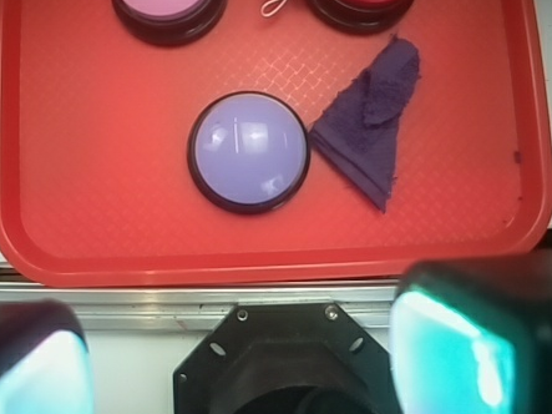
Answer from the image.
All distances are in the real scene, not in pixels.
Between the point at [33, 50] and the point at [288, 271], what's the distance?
250 millimeters
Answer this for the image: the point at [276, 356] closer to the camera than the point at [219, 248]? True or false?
True
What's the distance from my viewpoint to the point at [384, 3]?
274 millimeters
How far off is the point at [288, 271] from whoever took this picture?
292 millimeters
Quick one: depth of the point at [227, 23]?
296 millimeters
